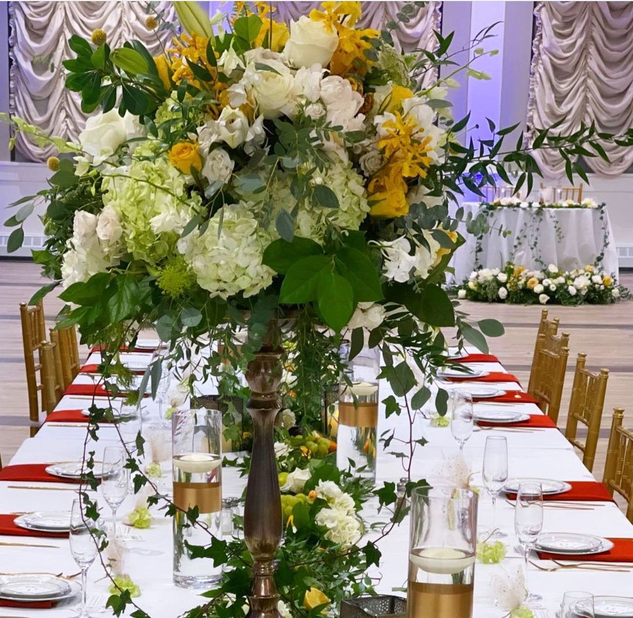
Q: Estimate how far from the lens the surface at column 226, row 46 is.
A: Roughly 251 centimetres
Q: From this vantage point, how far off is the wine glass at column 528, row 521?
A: Roughly 325 centimetres
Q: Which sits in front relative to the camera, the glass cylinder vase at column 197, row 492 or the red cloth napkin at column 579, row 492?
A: The glass cylinder vase
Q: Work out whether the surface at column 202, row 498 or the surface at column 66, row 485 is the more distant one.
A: The surface at column 66, row 485
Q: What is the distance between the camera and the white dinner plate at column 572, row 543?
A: Roughly 348 centimetres
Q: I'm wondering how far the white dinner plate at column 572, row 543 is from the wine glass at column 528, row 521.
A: Roughly 28 centimetres
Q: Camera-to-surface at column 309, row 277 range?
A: Roughly 242 centimetres
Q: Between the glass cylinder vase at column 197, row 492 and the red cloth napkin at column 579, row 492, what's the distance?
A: Roughly 120 centimetres
